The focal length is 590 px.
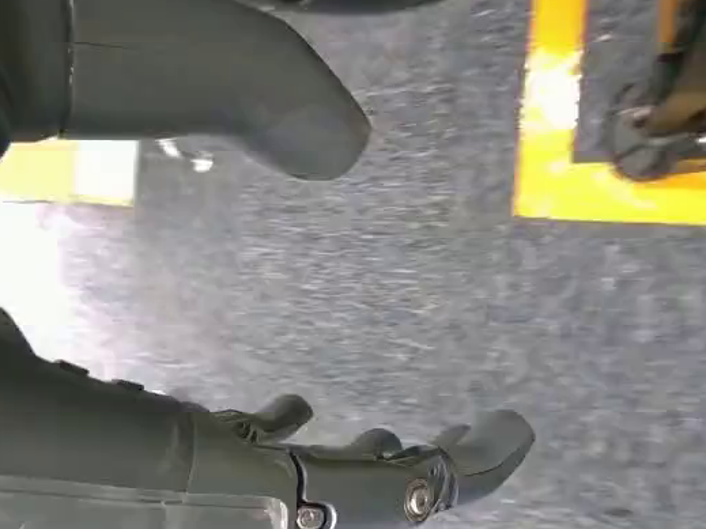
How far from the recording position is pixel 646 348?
559 mm

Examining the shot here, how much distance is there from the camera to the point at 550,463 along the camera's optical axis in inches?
24.70

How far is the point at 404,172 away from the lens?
2.588 feet

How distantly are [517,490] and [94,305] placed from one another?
1176 mm

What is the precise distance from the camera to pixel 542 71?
0.648 m

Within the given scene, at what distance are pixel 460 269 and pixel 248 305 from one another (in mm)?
450

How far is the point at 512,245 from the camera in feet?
2.195

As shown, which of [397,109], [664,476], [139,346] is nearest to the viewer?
[664,476]

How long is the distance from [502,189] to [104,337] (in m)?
1.119

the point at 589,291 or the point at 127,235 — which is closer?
the point at 589,291

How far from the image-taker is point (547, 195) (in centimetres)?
63.9

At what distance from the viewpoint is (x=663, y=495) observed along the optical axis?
1.781ft

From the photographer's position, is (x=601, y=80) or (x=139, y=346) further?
(x=139, y=346)

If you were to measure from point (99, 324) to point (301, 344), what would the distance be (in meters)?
0.748

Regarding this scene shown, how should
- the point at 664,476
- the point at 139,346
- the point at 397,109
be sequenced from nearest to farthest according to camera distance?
1. the point at 664,476
2. the point at 397,109
3. the point at 139,346

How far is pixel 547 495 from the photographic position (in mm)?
630

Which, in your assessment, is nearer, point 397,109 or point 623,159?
point 623,159

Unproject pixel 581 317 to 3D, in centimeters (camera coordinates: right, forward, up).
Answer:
(24.0, 60.6, -5.6)

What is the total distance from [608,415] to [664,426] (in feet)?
0.177

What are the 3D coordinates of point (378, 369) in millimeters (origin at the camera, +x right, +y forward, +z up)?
(37, 816, -146)

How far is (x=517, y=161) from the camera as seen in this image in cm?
66.7

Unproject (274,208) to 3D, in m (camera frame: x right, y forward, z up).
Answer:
(-0.129, 0.982, 0.091)

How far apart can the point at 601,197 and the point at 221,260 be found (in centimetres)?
70.6
